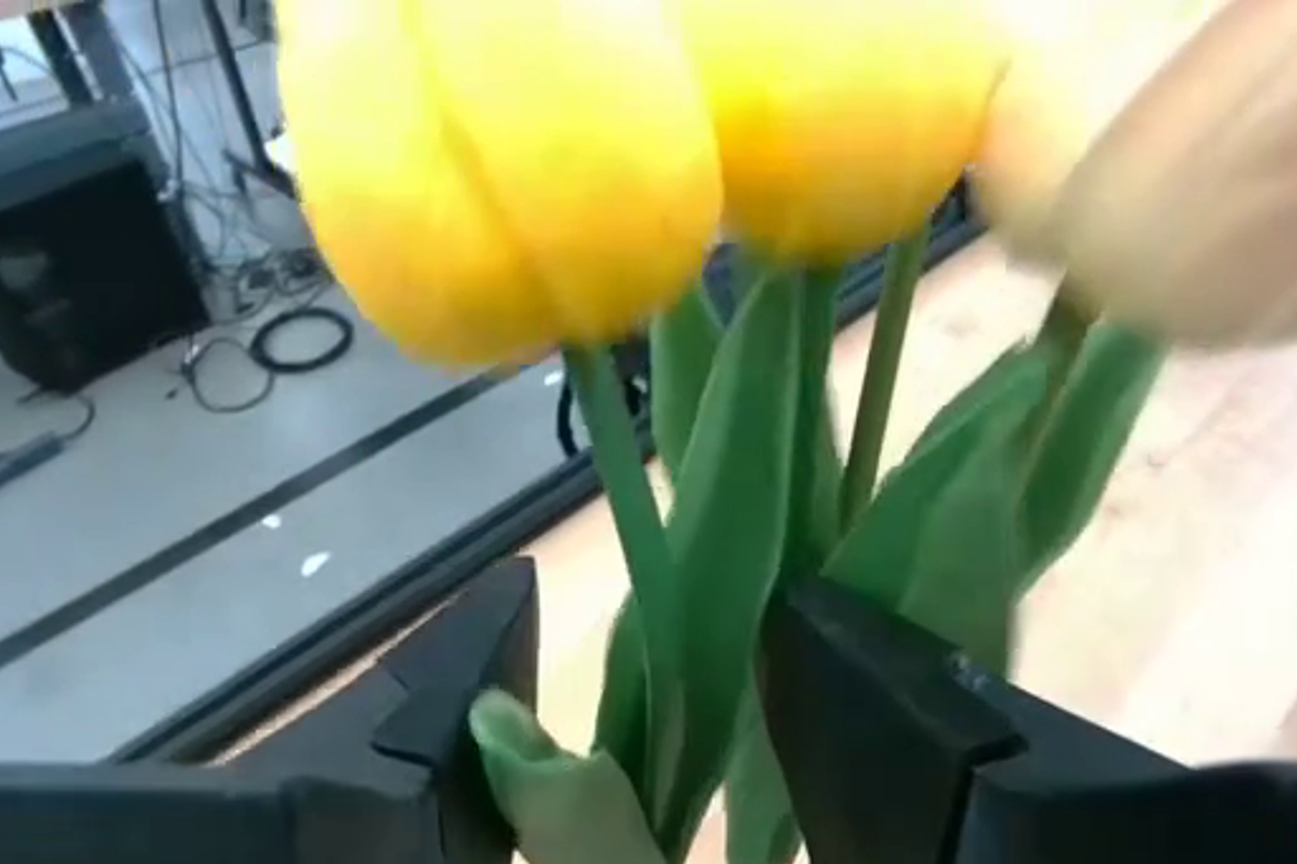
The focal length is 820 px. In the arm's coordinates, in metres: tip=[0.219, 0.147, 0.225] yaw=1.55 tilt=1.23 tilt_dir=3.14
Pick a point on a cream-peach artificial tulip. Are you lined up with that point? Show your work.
Cream-peach artificial tulip: at (1194, 193)
Going straight down, the gripper lands at: (642, 607)
Error right in the image ≈ 0.047 m
Error up in the image ≈ -0.004 m
Image right, in the arm's axes = (cos(yaw), sin(yaw)) = (cos(1.55), sin(1.55)) = (0.021, 1.000)
Image up, in the arm's axes = (-sin(yaw), cos(yaw)) = (-1.000, 0.021)
Move = error right × image right + error up × image up = 0.047 × (0.021, 1.000) + (-0.004) × (-1.000, 0.021) = (0.005, 0.047) m
Target = tip + move = (0.219, 0.147) + (0.005, 0.047) = (0.224, 0.194) m
Length of the move = √(0.005² + 0.047²) = 0.047 m
Lined up (within 0.02 m)? 0.047 ≥ 0.02, so no
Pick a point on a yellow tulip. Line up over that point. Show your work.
Yellow tulip: at (500, 127)
Going straight down, the gripper lands at: (642, 607)
Error right in the image ≈ -0.011 m
Error up in the image ≈ -0.010 m (as if seen from straight overhead; perspective puts the point's pixel above the landing spot)
Image right, in the arm's axes = (cos(yaw), sin(yaw)) = (cos(1.55), sin(1.55)) = (0.021, 1.000)
Image up, in the arm's axes = (-sin(yaw), cos(yaw)) = (-1.000, 0.021)
Move = error right × image right + error up × image up = -0.011 × (0.021, 1.000) + (-0.010) × (-1.000, 0.021) = (0.010, -0.011) m
Target = tip + move = (0.219, 0.147) + (0.010, -0.011) = (0.229, 0.136) m
Length of the move = √(0.010² + (-0.011)²) = 0.015 m
Already lined up (within 0.02 m)? 0.015 < 0.02, so yes
